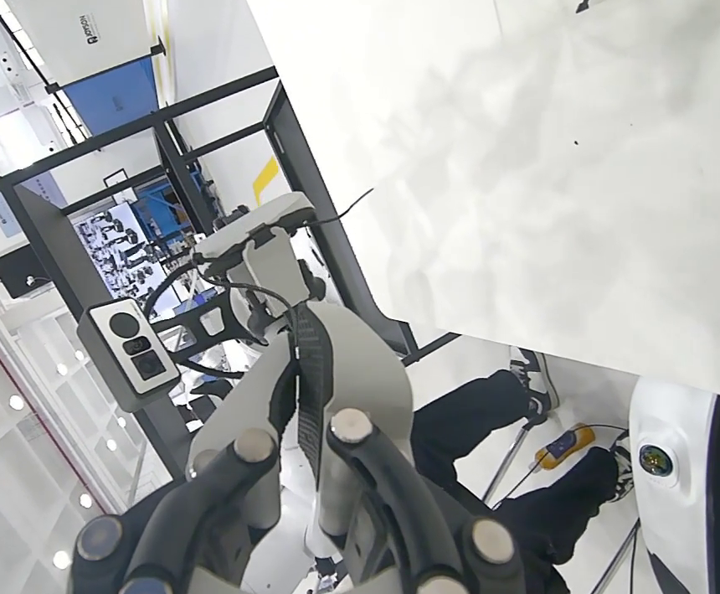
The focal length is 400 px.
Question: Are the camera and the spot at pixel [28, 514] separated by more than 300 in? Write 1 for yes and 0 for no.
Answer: 0

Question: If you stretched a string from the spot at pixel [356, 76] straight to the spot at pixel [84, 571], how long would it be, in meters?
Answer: 0.438 m

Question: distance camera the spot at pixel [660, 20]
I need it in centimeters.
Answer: 18.4 cm

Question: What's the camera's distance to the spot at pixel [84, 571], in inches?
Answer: 2.2 in

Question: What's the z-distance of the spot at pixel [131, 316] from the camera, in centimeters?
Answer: 22.8 cm

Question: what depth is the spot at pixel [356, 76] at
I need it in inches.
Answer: 15.9 in

